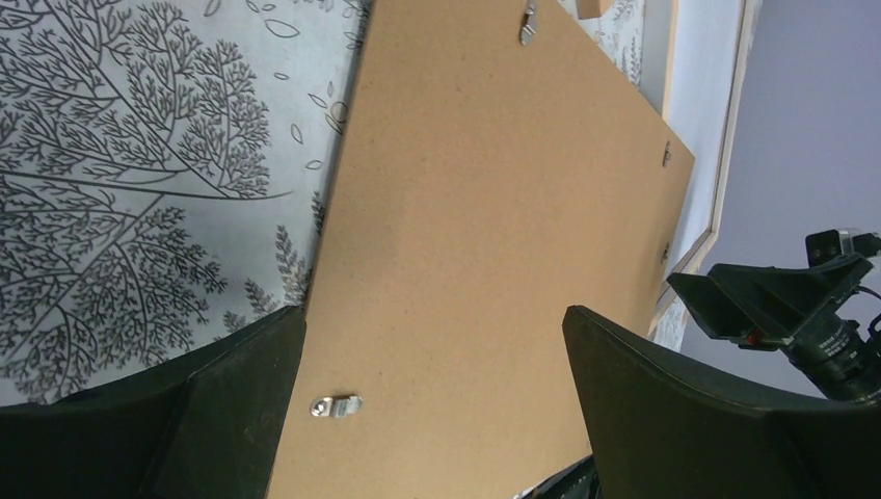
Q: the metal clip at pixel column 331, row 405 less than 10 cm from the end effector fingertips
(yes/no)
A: yes
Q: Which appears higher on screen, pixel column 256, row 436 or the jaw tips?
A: the jaw tips
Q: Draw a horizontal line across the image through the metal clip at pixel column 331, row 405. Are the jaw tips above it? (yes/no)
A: yes
